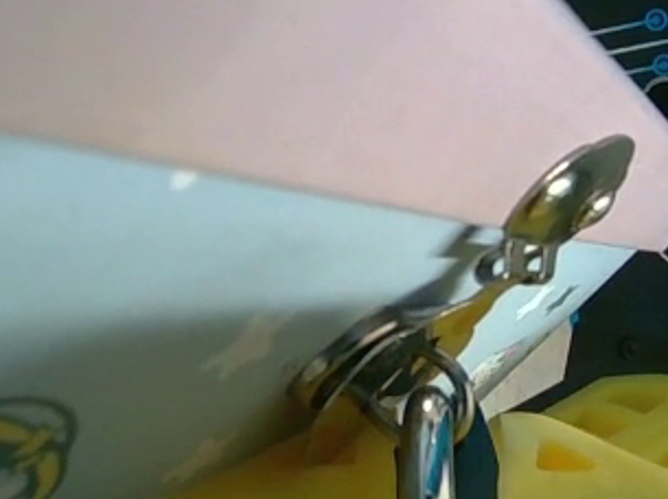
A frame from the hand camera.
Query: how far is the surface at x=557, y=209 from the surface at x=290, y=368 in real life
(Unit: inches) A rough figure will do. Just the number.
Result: 1
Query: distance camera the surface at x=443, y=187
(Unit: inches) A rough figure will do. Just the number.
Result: 3
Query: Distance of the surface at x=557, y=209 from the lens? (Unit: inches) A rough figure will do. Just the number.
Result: 3
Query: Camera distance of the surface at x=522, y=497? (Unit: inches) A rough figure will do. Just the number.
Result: 3
